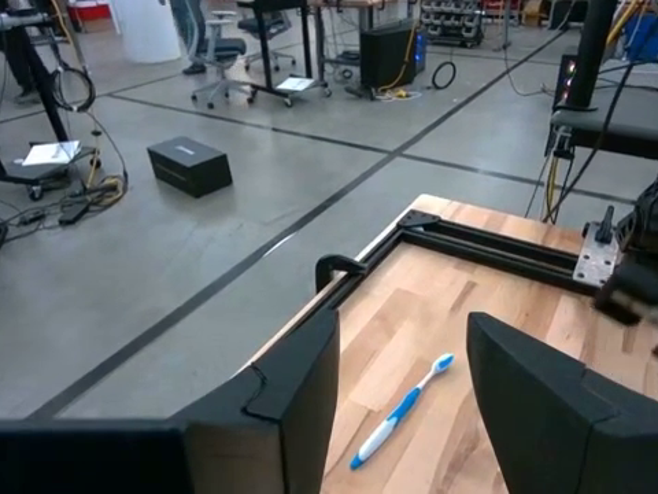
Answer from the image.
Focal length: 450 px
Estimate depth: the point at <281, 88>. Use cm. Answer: Its depth is about 434.2 centimeters.
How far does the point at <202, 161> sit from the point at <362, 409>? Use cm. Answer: 253.1 centimeters or so.
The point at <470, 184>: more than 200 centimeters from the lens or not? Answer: yes
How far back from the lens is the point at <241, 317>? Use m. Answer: Estimated at 1.894 meters.
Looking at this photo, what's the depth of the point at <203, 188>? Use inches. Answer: I'd estimate 111.8 inches.
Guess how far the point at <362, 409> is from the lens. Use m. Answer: Depth: 0.494 meters.
